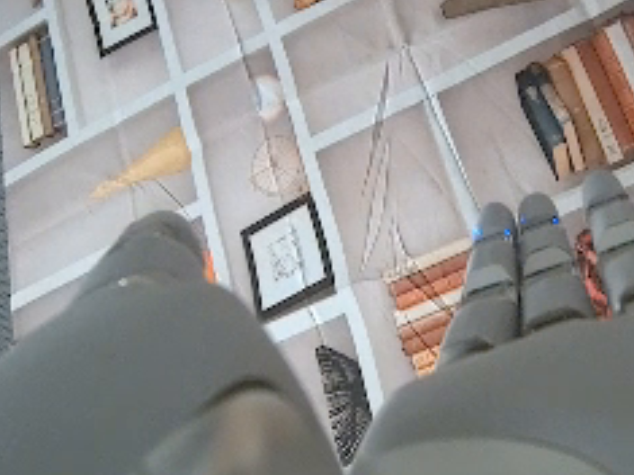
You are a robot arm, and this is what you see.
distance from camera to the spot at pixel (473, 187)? 62 centimeters
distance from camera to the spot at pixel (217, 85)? 79 centimeters
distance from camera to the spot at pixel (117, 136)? 86 centimeters
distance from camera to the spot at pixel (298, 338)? 69 centimeters
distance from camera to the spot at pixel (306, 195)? 71 centimeters
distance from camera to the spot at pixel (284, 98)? 74 centimeters
